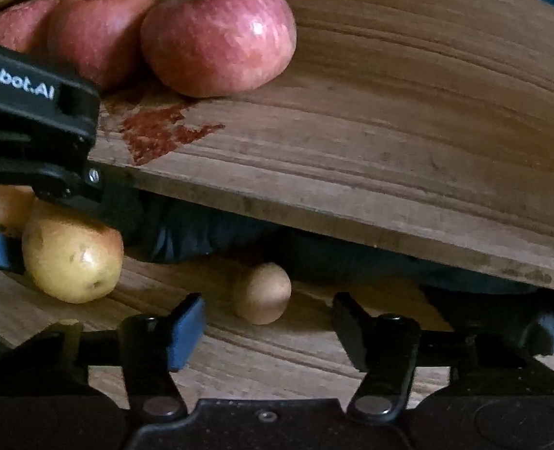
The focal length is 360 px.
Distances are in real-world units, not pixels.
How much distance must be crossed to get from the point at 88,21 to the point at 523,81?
8.63 inches

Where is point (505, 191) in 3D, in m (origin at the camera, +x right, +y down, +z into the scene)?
(0.092, -0.013, 0.125)

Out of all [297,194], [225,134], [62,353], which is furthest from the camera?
[225,134]

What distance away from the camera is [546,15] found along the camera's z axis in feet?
0.40

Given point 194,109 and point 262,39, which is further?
point 194,109

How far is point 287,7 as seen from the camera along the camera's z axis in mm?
137

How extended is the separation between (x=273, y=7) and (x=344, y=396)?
0.16 metres

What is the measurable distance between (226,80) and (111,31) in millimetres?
65

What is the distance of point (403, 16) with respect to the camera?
0.15m

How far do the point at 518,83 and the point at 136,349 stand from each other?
0.20 metres

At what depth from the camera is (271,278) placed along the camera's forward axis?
155 millimetres

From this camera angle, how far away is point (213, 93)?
15.1 cm

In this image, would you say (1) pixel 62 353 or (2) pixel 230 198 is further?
(2) pixel 230 198

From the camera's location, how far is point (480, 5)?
132 millimetres

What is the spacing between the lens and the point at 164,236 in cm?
17.1

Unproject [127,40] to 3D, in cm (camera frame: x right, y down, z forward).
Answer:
(-7.1, -8.8, 14.8)

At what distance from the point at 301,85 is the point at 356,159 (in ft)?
0.19

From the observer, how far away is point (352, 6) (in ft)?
0.51

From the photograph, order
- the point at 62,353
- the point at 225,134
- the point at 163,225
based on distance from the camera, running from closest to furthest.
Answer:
the point at 62,353, the point at 225,134, the point at 163,225

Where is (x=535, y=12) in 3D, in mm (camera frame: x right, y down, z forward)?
(128, -102, 122)

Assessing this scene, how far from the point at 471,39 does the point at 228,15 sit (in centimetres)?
11.8

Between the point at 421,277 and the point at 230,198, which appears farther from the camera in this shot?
the point at 421,277

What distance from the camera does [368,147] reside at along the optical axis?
0.14 meters
